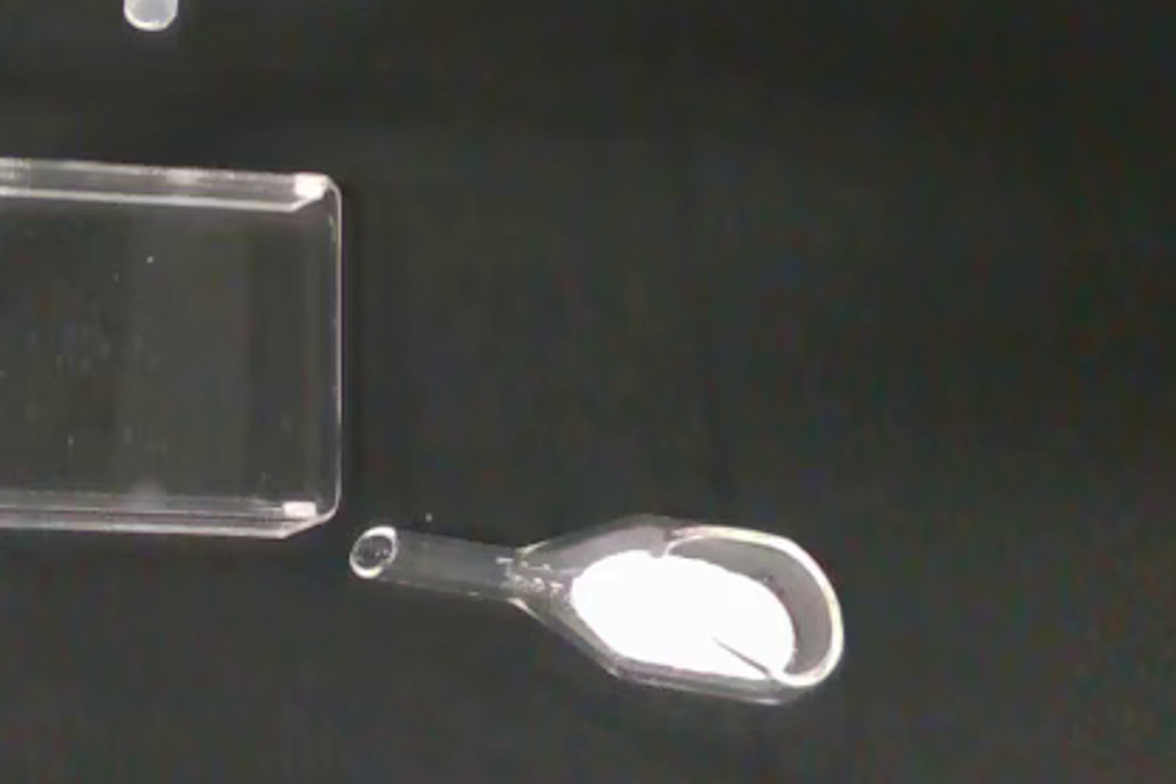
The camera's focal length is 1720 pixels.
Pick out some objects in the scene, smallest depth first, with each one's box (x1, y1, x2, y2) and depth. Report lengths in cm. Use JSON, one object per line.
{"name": "white powder", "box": [570, 550, 795, 680], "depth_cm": 38.5}
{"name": "glass weighing scoop", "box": [350, 516, 843, 705], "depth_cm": 38.6}

